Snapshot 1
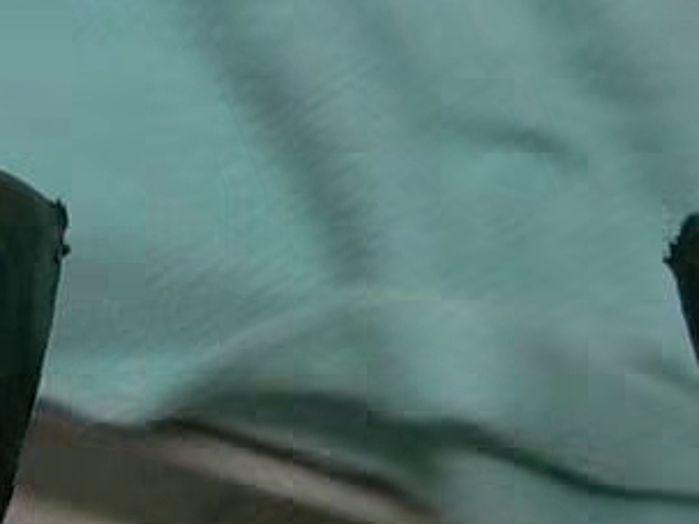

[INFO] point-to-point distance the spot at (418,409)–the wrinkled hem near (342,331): 0.02 m
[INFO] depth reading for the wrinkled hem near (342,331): 0.17 m
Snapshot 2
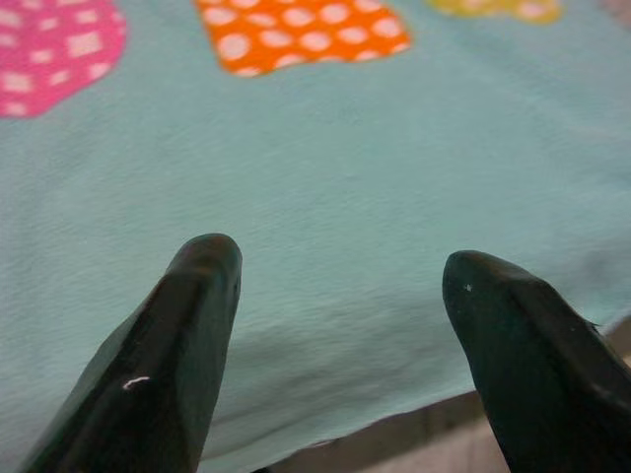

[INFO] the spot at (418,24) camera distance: 0.27 m
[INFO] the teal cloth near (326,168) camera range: 0.20 m
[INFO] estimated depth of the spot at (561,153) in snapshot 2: 0.22 m
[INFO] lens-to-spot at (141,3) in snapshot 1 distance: 0.18 m
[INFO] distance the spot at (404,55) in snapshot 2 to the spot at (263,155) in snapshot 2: 0.12 m
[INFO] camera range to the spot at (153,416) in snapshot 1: 0.19 m
